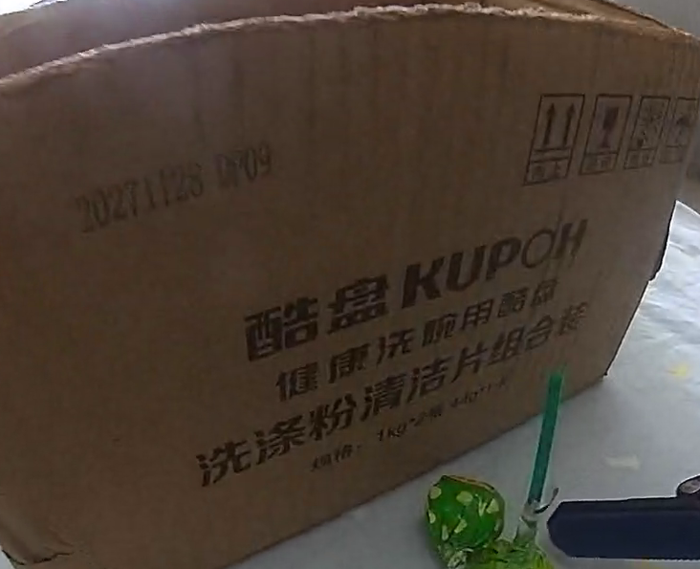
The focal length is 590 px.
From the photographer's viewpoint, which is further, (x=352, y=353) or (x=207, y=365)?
(x=352, y=353)

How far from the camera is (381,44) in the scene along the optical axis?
0.095m

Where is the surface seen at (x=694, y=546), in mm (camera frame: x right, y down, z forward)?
(100, 65, 133)

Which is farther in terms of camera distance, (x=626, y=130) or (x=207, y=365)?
(x=626, y=130)

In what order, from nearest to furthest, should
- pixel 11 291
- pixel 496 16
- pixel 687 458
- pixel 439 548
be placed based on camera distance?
pixel 11 291 < pixel 496 16 < pixel 439 548 < pixel 687 458

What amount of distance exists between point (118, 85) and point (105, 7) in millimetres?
145

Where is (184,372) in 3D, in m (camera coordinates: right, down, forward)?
(-0.032, 0.017, 0.110)

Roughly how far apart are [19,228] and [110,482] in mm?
64

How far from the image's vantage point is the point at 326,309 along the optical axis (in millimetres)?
122

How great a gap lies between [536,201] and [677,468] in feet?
0.448

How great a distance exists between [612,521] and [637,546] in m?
0.011

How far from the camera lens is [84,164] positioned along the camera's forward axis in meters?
0.079

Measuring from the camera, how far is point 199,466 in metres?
0.127

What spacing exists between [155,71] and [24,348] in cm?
5.0

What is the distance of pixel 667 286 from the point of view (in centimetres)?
30.8

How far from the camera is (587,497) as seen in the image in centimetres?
18.9

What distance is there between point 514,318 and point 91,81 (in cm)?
12.9

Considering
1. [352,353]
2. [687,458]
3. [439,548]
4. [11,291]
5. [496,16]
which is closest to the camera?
[11,291]

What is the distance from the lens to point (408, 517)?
0.180 m

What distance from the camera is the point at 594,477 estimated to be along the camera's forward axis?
0.645 feet

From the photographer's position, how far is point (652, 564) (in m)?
0.166

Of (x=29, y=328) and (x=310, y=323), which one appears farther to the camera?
(x=310, y=323)

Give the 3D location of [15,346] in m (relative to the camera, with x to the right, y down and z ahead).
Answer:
(-0.055, 0.008, 0.086)
